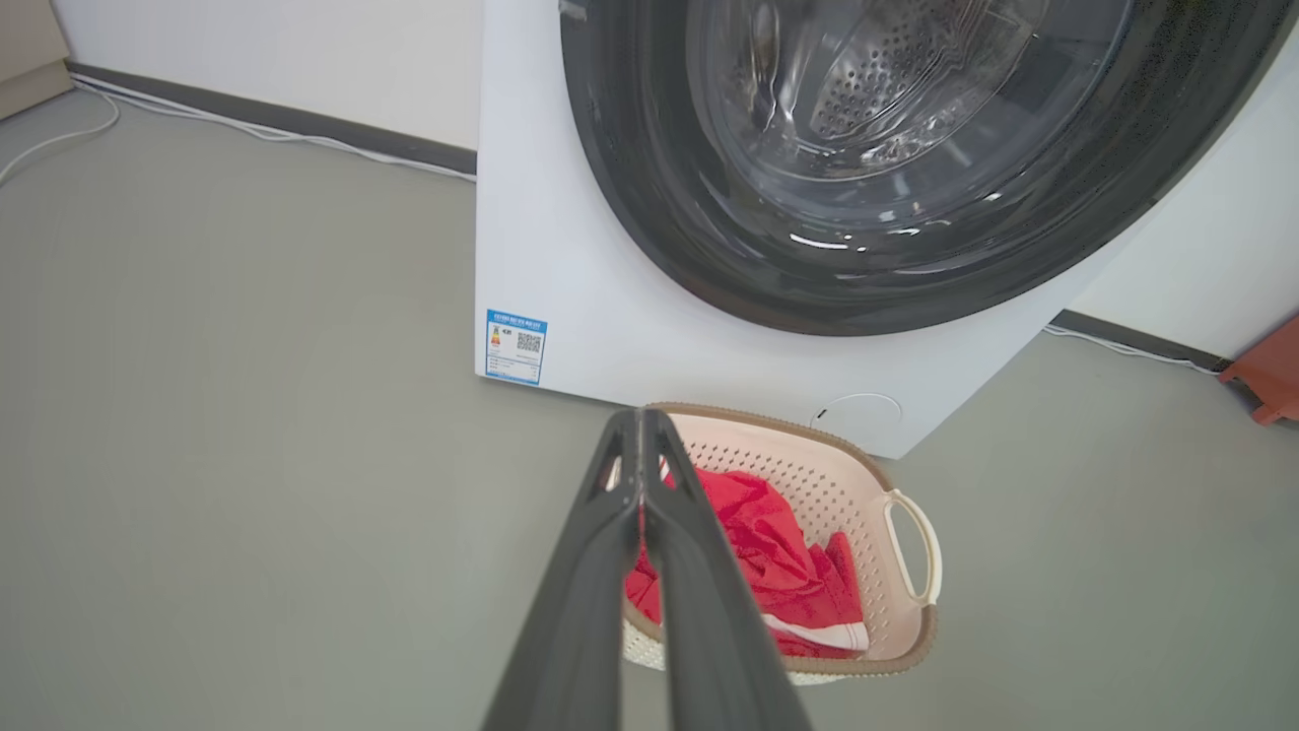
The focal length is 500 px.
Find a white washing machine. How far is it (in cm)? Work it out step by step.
Location: (814, 189)
Opposite edges: (477, 228), (1137, 228)
Size in the image = 1137 - 477 = 660 px
True size ~ 66.1 cm
Depth = focal length * true size / size in the image = 500 * 66.1 / 660 = 50.1 cm
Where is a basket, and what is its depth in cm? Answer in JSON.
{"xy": [832, 483], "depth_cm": 59.5}
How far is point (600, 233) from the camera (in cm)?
54.9
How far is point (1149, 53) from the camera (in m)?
0.357
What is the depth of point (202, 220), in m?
0.798
